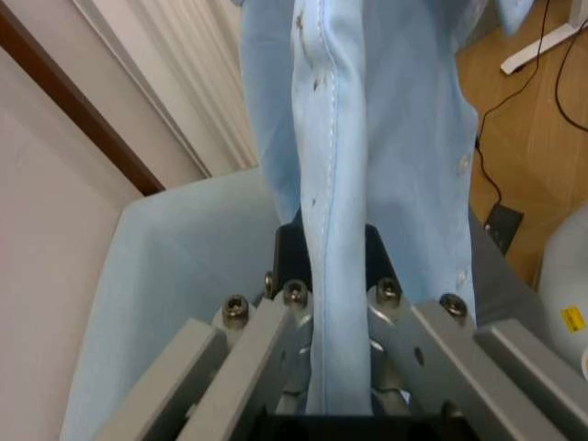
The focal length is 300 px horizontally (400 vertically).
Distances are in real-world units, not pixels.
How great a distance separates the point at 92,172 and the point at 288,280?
771mm

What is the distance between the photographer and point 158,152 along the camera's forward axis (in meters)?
0.968

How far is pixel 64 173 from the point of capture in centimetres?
64.1

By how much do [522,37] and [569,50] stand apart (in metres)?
0.177

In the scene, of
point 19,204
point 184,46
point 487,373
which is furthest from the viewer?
point 184,46

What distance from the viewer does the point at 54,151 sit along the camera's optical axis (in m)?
0.634

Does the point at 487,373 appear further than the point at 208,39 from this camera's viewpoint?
No

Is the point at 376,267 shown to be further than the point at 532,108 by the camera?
No

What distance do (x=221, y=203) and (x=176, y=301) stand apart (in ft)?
0.624

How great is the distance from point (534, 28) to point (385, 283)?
1585mm

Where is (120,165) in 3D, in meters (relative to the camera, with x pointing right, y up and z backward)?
(-0.388, 0.097, -0.674)

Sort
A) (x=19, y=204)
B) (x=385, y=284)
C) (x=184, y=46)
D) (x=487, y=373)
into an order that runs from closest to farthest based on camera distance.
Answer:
(x=487, y=373) < (x=385, y=284) < (x=19, y=204) < (x=184, y=46)

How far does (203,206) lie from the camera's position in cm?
68.5

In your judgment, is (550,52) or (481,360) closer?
(481,360)

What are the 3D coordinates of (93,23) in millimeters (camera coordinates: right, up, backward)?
(-556, 419, -828)

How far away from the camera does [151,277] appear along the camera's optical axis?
616 mm

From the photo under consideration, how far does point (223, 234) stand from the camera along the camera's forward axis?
2.378 ft

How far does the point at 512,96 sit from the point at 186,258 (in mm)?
1210

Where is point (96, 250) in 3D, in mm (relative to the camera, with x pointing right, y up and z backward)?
(-427, -46, -645)

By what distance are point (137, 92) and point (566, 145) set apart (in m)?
1.390

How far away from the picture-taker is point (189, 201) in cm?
68.5

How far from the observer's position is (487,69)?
1231 millimetres

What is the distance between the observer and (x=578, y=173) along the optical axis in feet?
2.950
